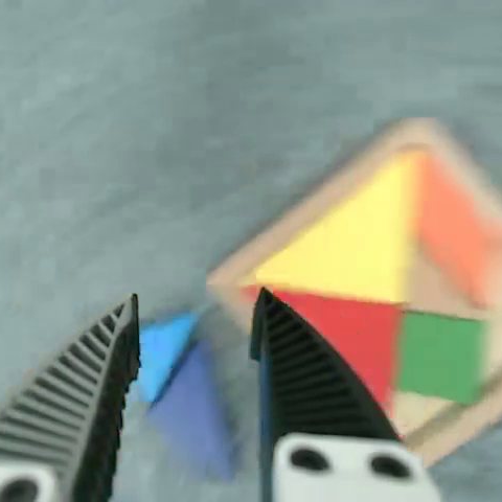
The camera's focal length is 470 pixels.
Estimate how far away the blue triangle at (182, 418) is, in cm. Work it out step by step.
Real size ≈ 3.0 cm
Endpoints: (156, 425), (223, 408)
Size in pixels = √((223 − 156)² + (425 − 408)²) = 69 px
Distance from the camera = focal length × real size / size in pixels = 470 × 3.0 / 69 = 20.4 cm
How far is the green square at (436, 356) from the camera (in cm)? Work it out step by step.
Real size ≈ 3.4 cm
Endpoints: (399, 351), (481, 363)
Size in pixels = √((481 − 399)² + (363 − 351)²) = 83 px
Distance from the camera = focal length × real size / size in pixels = 470 × 3.4 / 83 = 19.3 cm
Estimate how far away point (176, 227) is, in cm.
21.5
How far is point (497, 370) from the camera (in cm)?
20.6
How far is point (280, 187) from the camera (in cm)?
21.2
